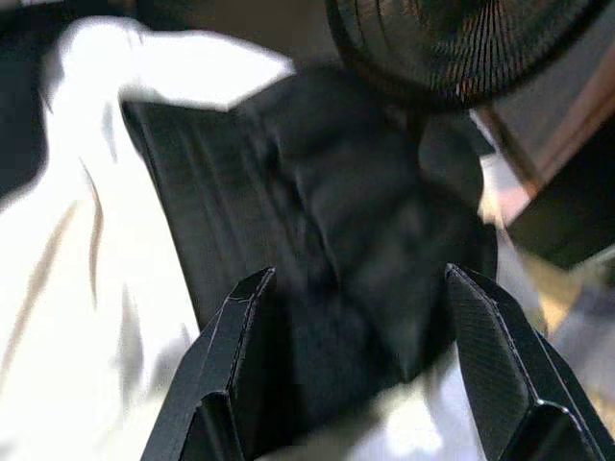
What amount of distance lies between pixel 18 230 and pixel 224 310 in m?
0.07

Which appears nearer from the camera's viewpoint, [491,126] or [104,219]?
[104,219]

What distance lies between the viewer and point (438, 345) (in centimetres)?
11.2

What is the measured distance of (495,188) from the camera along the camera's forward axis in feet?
2.79

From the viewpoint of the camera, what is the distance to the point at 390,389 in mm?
109

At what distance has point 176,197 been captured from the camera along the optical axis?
0.13 m

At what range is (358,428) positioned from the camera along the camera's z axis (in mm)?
112

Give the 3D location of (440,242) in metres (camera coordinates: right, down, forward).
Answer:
(0.041, 0.003, 0.124)

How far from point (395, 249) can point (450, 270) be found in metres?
0.02

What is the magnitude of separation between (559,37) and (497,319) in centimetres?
50.7

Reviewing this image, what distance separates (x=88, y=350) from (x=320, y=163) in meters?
0.09

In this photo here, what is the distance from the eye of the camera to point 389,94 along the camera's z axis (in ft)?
1.53

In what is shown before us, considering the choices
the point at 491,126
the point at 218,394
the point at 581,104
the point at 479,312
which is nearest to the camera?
the point at 218,394

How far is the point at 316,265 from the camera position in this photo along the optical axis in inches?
4.83

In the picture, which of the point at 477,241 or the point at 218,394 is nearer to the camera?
the point at 218,394

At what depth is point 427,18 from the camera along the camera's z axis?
16.52 inches

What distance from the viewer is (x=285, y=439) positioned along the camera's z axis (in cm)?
10.1

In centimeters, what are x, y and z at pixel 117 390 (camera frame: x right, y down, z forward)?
(-4.8, 4.0, 9.9)

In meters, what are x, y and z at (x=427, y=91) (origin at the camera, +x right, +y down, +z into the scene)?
(0.142, -0.171, 0.475)

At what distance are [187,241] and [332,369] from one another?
0.186ft

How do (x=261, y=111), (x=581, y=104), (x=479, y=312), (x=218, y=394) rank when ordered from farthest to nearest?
(x=581, y=104)
(x=261, y=111)
(x=479, y=312)
(x=218, y=394)

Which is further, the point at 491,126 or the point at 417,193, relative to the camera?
the point at 491,126

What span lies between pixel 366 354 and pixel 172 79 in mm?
137
